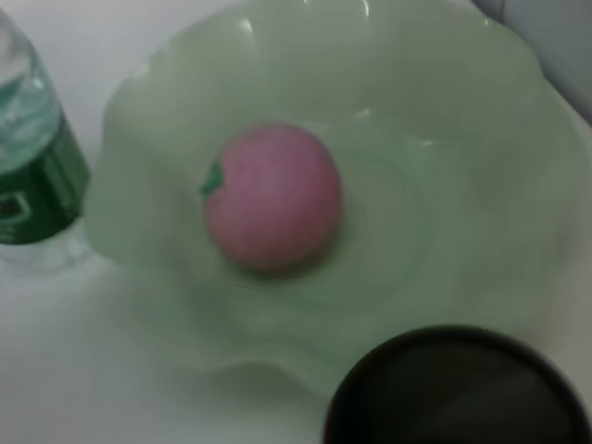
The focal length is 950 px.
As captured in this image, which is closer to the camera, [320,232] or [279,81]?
[320,232]

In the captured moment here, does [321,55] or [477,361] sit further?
[321,55]

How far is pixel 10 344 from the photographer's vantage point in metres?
0.438

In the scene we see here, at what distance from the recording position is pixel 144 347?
16.98 inches

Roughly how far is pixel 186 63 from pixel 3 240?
0.392 feet

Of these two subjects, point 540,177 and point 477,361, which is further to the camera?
point 540,177

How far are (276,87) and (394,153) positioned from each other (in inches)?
2.68

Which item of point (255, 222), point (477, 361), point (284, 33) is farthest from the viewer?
point (284, 33)

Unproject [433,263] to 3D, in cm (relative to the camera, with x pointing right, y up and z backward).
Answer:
(6.4, -1.9, -44.0)

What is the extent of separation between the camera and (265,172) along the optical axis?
410 mm

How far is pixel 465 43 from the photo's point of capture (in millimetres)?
456

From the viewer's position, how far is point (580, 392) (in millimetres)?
405

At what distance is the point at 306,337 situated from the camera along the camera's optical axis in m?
0.424

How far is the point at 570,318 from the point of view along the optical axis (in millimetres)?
425

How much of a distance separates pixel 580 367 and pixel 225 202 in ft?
0.554

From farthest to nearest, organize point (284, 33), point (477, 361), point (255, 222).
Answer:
point (284, 33)
point (255, 222)
point (477, 361)

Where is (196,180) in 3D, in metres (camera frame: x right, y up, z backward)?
(-0.048, 0.020, -0.462)

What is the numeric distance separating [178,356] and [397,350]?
0.103 meters

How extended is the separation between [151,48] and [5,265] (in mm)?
153

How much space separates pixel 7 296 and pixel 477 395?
0.778 ft

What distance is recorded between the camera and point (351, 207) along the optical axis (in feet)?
1.514

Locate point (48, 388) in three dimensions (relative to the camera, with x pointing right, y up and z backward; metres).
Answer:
(-0.111, -0.074, -0.424)

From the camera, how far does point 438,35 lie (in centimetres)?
46.2
